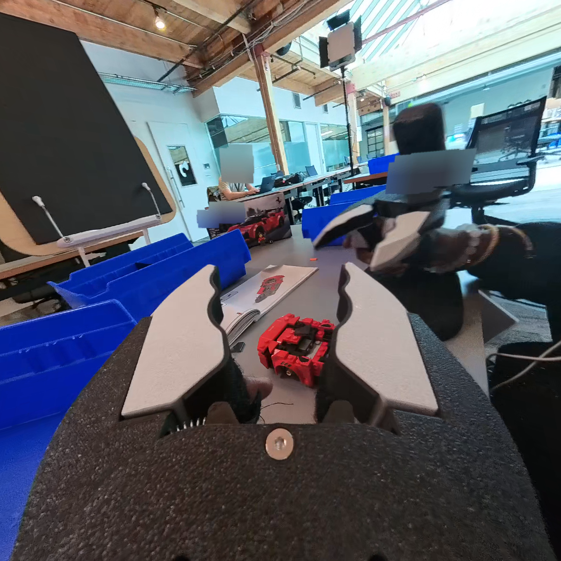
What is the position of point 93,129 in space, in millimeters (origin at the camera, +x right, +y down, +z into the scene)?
(-425, -344, 536)

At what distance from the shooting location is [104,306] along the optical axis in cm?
22.4

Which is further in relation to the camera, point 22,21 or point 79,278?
point 22,21

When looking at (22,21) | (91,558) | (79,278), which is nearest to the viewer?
(91,558)

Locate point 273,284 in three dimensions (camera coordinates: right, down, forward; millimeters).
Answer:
(-13, 8, 449)

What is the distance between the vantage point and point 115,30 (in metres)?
3.367

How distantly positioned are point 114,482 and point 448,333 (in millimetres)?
269

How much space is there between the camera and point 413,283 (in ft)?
1.001

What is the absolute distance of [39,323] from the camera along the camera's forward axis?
21.7 cm

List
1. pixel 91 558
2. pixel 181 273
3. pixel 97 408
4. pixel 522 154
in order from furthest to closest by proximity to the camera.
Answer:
pixel 522 154, pixel 181 273, pixel 97 408, pixel 91 558

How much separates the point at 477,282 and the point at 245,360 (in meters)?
0.326

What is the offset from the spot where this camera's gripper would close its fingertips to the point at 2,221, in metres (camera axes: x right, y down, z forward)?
(-0.485, -0.095, 0.267)

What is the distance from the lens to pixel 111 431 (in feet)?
0.184

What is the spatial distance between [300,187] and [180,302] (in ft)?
12.706

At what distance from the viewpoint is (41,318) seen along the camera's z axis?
21.7 centimetres

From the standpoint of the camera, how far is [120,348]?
3.04 inches

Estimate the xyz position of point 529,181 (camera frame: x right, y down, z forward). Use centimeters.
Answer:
(188.7, -75.5, 178.6)

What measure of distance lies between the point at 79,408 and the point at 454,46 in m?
7.342

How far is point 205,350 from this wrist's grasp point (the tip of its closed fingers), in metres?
0.079

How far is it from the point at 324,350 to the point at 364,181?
195.9 centimetres

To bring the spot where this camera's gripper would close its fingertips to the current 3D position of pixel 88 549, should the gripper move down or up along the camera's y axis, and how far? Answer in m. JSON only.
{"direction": "down", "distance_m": 0.052}

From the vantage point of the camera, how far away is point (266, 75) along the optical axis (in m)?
4.117

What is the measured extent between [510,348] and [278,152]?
16.870 feet

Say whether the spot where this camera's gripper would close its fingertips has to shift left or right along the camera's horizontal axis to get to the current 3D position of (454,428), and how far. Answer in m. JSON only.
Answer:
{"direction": "right", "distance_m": 0.041}

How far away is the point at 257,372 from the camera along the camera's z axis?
0.813 ft

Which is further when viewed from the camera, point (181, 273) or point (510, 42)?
point (510, 42)

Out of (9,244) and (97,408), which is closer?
(97,408)
